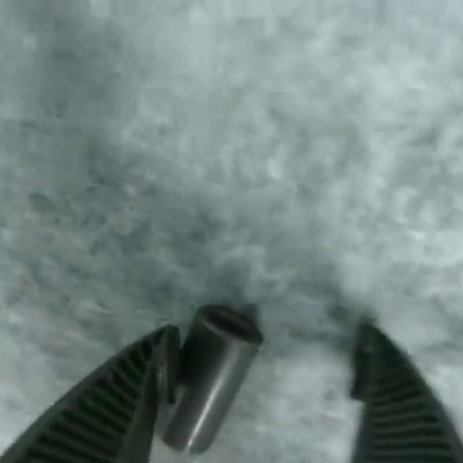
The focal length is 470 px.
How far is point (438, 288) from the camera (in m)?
0.112
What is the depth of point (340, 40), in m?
0.105
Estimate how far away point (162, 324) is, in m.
0.128
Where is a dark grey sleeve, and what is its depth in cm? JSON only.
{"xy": [212, 374], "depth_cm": 11.5}
